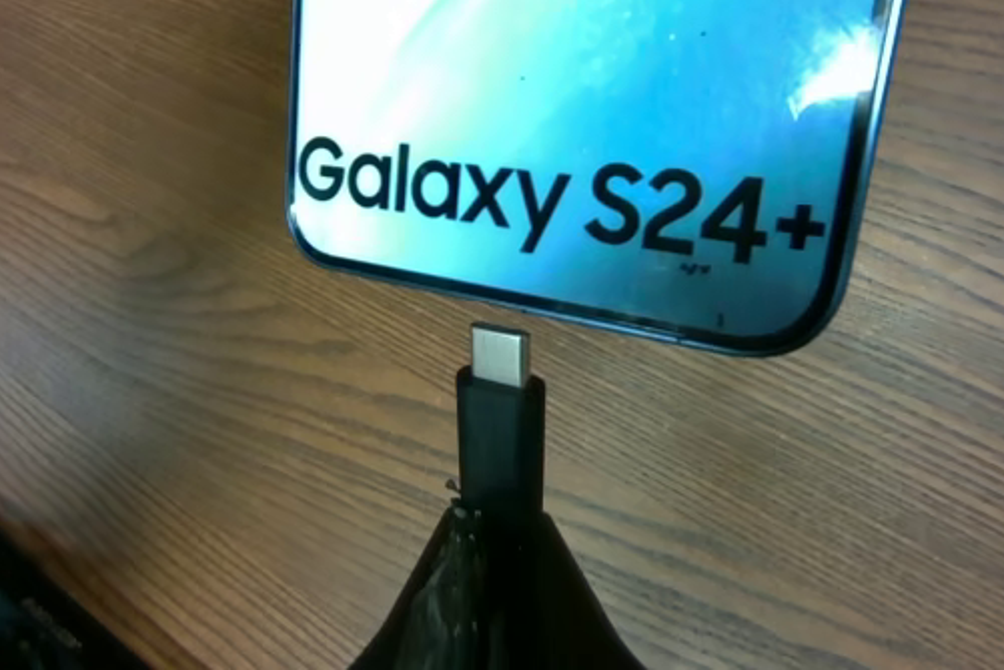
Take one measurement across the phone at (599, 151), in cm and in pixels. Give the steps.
Real size ~ 7.3 cm
Edge pixels: (289, 151), (872, 151)
Size in the image = 872 - 289 = 583 px
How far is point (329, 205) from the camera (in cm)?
9.1
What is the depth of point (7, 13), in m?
0.424
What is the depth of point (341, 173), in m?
0.089
